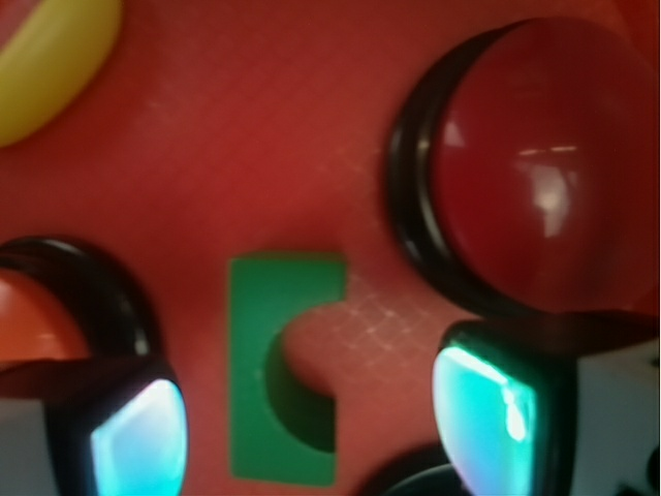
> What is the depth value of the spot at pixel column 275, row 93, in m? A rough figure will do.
The depth is 0.11 m.
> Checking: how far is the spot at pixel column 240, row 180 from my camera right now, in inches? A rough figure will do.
Somewhere near 5 in.
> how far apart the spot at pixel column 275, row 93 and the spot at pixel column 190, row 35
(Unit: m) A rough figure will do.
It comes to 0.04 m.
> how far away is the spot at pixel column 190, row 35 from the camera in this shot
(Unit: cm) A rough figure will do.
The depth is 11 cm.
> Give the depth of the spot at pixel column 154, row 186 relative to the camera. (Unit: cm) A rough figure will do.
It's about 12 cm away.
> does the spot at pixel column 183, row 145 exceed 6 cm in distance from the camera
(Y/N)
Y
